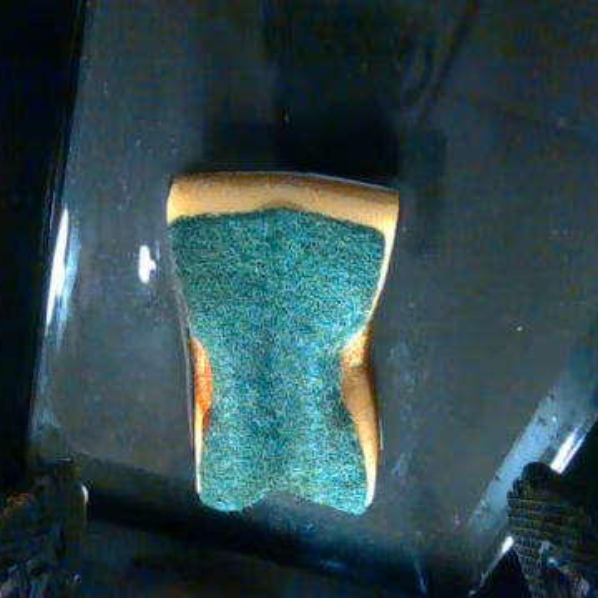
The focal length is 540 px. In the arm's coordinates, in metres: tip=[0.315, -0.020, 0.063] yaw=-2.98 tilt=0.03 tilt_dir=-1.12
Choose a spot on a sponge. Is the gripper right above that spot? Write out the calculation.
Sponge: at (281, 240)
Where the gripper would land: (305, 367)
Error right in the image ≈ -0.006 m
Error up in the image ≈ 0.032 m
Image right, in the arm's axes = (cos(yaw), sin(yaw)) = (cos(-2.98), sin(-2.98)) = (-0.987, -0.161)
Image up, in the arm's axes = (-sin(yaw), cos(yaw)) = (0.161, -0.987)
Move = error right · image right + error up · image up = -0.006 · (-0.987, -0.161) + 0.032 · (0.161, -0.987) = (0.011, -0.031) m
New position = tip + move = (0.315, -0.020) + (0.011, -0.031) = (0.326, -0.051) m
Distance to move = √(0.011² + (-0.031)²) = 0.033 m
Lined up (within 0.02 m)? 0.033 ≥ 0.02, so no
